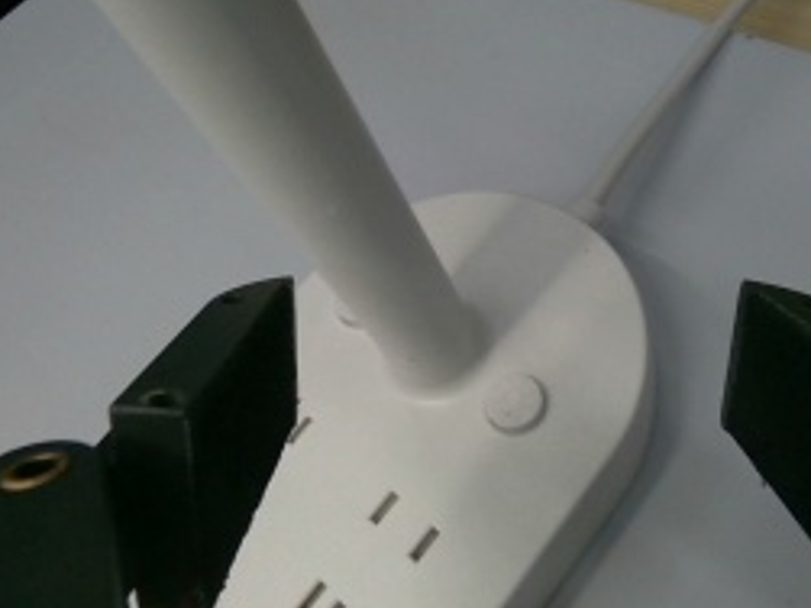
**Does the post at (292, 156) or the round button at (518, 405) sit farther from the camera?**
The round button.

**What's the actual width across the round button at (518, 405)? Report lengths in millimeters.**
13 millimeters.

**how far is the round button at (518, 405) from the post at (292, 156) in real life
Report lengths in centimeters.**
8.0 centimeters.

